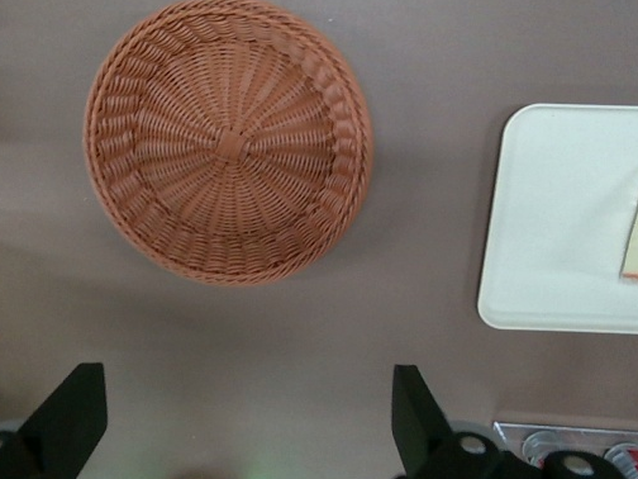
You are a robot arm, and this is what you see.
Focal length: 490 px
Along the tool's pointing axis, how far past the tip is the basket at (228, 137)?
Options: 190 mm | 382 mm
382 mm
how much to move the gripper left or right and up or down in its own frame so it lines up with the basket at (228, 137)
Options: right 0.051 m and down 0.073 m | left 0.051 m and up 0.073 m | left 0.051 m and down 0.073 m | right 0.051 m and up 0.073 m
left 0.051 m and up 0.073 m
